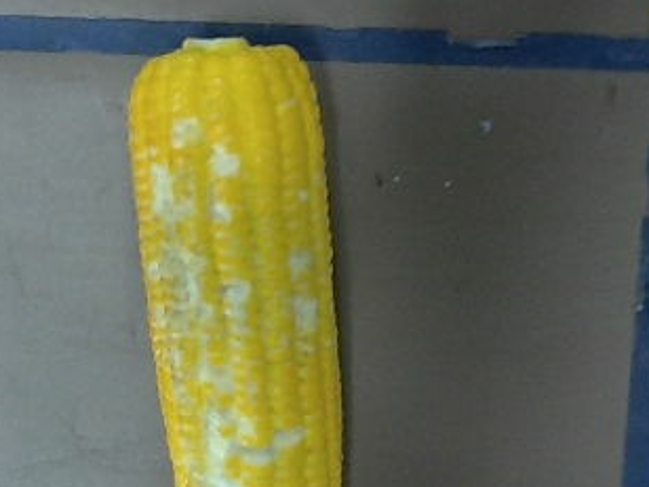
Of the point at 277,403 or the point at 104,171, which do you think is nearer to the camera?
the point at 277,403

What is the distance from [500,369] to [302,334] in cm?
7.8

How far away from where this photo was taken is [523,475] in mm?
303

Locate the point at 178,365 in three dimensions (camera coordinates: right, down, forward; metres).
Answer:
(-0.037, 0.031, 0.246)

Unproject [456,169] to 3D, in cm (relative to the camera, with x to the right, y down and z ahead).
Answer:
(3.7, -2.1, 28.5)

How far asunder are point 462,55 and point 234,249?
9.3cm

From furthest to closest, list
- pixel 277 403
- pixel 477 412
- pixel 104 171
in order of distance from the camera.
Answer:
1. pixel 477 412
2. pixel 104 171
3. pixel 277 403

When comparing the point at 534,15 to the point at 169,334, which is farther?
the point at 534,15

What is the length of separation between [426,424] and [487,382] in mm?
22

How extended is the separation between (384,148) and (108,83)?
0.265 feet

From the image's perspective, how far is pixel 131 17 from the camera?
0.268 meters

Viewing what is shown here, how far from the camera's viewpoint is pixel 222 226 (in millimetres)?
233

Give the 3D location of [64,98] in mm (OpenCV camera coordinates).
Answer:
(-74, -41, 269)

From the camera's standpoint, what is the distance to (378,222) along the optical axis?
286mm

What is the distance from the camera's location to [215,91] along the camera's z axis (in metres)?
0.230

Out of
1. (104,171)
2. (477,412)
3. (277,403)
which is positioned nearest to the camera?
(277,403)

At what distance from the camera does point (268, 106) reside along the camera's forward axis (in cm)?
23.2

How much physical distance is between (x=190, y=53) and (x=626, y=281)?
0.145m

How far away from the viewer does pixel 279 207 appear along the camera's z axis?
236 millimetres

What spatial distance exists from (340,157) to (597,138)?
0.072 metres

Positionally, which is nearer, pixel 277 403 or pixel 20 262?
pixel 277 403

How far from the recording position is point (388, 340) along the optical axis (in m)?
0.292

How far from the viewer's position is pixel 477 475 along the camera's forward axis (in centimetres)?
30.2
